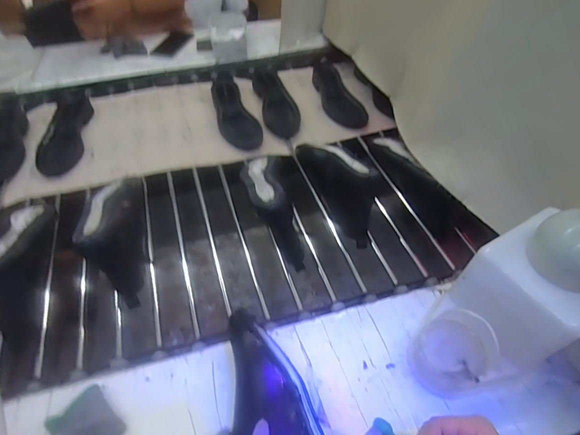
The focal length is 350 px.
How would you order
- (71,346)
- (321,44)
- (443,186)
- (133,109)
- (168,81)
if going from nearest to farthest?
(71,346), (443,186), (133,109), (168,81), (321,44)

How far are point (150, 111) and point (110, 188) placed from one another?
341 millimetres

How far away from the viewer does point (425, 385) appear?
47.8 centimetres

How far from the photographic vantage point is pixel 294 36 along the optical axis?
1.127 metres

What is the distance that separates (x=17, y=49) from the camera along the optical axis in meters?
0.995

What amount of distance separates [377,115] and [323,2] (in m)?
0.466

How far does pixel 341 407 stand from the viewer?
462 millimetres

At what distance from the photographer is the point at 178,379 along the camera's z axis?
1.586 feet

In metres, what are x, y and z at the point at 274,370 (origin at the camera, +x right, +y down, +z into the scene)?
(-0.018, 0.182, 0.417)

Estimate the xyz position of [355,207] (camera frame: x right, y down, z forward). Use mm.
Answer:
(124, -19, 666)

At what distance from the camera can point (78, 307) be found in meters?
0.592

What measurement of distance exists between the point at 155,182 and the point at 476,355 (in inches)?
28.70

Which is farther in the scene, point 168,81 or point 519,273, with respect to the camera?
point 168,81

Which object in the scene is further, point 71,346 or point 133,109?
point 133,109

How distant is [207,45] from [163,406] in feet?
3.492

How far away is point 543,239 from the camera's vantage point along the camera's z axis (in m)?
0.405

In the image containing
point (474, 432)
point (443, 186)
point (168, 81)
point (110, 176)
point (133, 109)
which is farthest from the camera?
point (168, 81)

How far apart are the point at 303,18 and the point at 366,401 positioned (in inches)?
42.77

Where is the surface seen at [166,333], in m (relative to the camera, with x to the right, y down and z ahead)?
(-0.251, 0.235, 0.713)

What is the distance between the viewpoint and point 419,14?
0.738 m

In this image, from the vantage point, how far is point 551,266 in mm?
395

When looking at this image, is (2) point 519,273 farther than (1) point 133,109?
No

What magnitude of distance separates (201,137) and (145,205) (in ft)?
0.810
